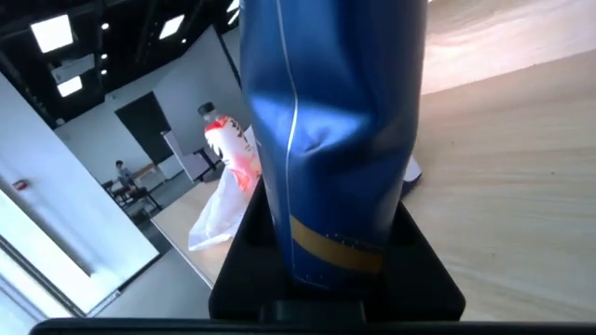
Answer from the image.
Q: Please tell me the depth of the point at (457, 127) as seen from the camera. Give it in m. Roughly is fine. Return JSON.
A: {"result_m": 0.42}
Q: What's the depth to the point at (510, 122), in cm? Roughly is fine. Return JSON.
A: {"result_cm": 36}
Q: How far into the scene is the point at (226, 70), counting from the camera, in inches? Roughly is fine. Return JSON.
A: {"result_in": 34}
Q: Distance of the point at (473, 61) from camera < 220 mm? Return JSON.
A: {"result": false}
